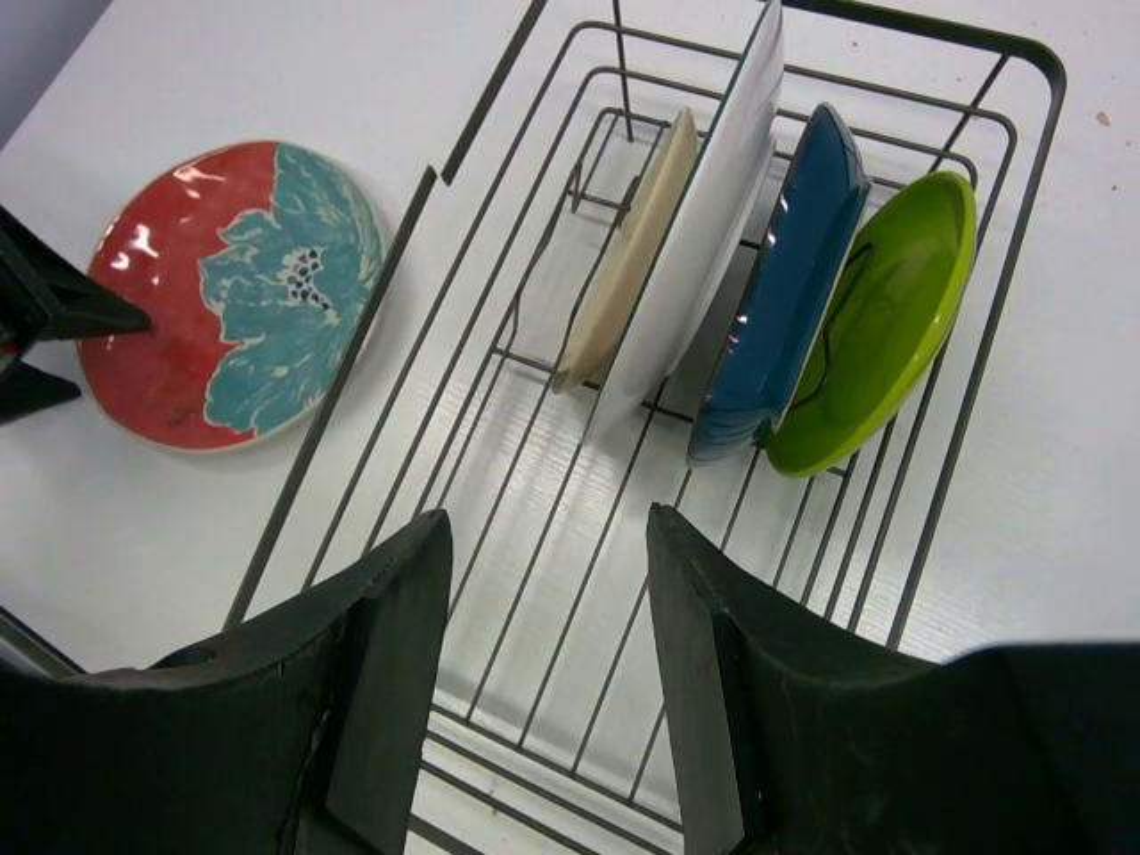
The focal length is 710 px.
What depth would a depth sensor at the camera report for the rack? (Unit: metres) 0.361 m
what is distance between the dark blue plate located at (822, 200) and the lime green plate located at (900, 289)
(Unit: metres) 0.073 m
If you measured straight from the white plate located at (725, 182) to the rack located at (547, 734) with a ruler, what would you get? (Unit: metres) 0.278 m
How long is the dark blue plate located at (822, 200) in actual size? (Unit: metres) 0.135 m
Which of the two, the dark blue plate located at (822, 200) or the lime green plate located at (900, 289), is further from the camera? the lime green plate
